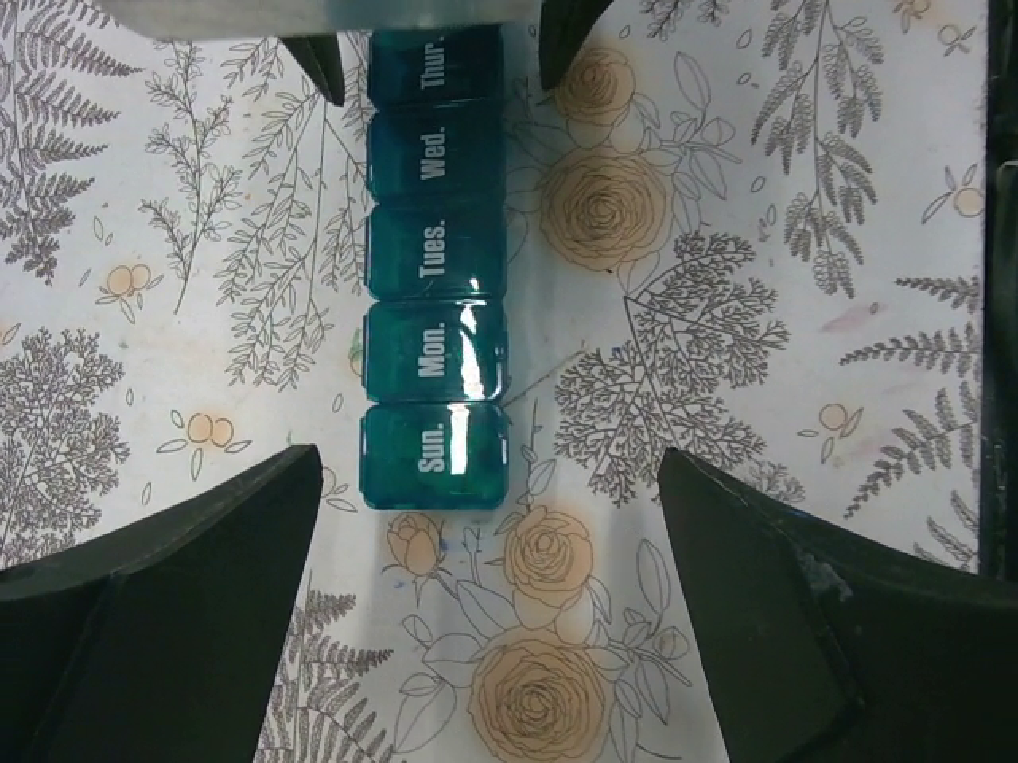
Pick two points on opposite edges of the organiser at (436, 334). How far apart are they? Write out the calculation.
Actual span ≈ 3.9 cm
Edges: (366, 268), (506, 268)
Span in pixels = 506 - 366 = 140 px
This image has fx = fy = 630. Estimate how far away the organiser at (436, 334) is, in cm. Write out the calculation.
Depth = focal length × actual span / span in pixels = 630 × 3.9 / 140 = 17.6 cm
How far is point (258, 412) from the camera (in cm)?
19.9
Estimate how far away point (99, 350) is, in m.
0.210
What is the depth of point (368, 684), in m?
0.184
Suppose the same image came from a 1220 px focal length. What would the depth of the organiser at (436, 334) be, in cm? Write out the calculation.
Depth = focal length × actual span / span in pixels = 1220 × 3.9 / 140 = 34.0 cm
